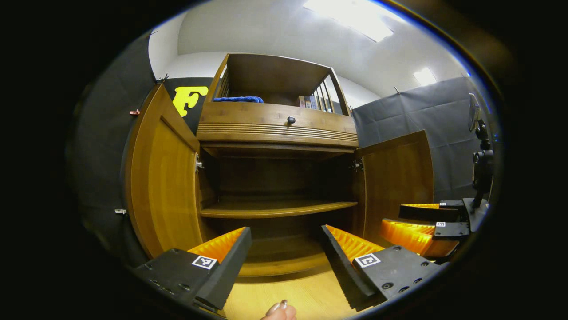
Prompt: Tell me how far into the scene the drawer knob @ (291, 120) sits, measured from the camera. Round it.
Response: Looks like 42 cm.

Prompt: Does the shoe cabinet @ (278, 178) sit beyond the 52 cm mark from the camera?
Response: yes

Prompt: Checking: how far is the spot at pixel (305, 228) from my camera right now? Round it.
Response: Looks like 76 cm.

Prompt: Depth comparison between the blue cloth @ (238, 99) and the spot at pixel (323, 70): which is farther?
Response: The spot at pixel (323, 70) is further.

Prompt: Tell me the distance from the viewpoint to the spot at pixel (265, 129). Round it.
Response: About 41 cm from the camera.

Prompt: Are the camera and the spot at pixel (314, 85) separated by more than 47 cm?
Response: yes

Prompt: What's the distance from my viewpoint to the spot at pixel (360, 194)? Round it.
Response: Estimated at 45 cm.

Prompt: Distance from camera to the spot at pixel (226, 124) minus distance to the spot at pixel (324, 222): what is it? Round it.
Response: About -31 cm.

